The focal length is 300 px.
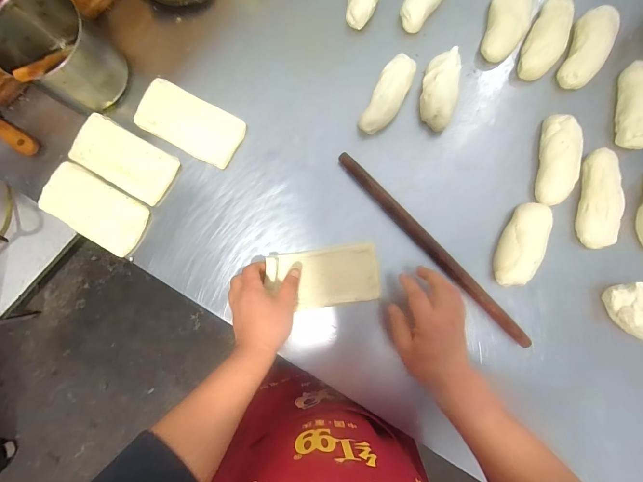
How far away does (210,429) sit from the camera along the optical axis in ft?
0.959

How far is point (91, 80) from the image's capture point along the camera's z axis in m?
0.485

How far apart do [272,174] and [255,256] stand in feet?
0.453

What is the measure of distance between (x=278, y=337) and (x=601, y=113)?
1.949 feet

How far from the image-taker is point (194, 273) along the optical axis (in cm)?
49.9

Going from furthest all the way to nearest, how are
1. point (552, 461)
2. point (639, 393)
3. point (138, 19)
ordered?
point (138, 19)
point (639, 393)
point (552, 461)

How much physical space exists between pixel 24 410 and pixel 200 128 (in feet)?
5.384

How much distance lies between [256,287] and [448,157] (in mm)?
370

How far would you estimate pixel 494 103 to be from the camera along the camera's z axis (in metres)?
0.491

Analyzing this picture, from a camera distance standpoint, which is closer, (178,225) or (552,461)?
(552,461)

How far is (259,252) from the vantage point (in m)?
0.492

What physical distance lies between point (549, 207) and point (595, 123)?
6.09 inches

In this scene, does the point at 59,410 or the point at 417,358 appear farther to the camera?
the point at 59,410

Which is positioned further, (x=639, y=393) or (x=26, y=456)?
(x=26, y=456)

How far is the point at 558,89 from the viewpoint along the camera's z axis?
1.583ft

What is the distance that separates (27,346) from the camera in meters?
1.353

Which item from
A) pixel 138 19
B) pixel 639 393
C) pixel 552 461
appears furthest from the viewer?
pixel 138 19

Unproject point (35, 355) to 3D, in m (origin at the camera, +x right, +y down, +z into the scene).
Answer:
(-1.280, 0.514, 1.352)

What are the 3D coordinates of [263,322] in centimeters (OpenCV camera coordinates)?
(-7.3, 10.2, 38.1)

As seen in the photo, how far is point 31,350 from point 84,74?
58.38 inches

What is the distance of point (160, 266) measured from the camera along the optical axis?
1.643ft

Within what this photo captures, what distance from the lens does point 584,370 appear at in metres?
0.462

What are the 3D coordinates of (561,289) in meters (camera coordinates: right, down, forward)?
(0.362, 0.074, 0.456)
